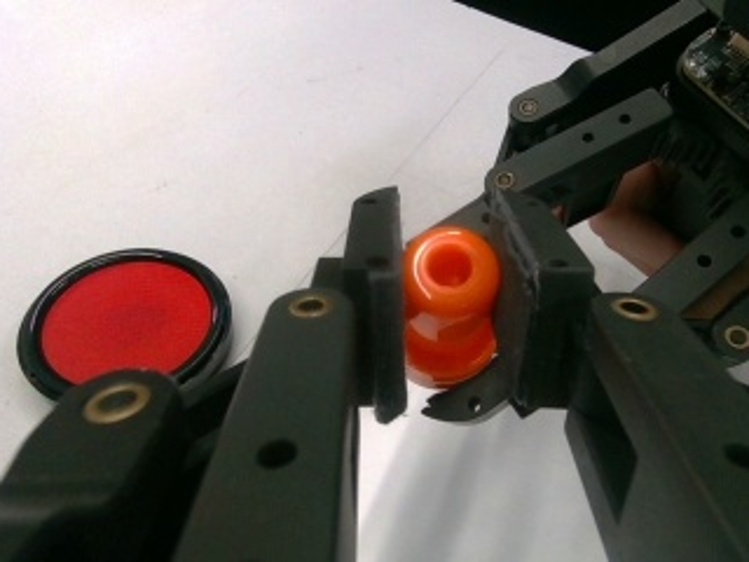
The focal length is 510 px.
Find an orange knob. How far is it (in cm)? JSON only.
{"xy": [448, 258], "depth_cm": 10.6}
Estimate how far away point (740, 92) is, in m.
0.118
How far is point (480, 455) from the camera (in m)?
0.186
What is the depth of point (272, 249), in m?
0.229
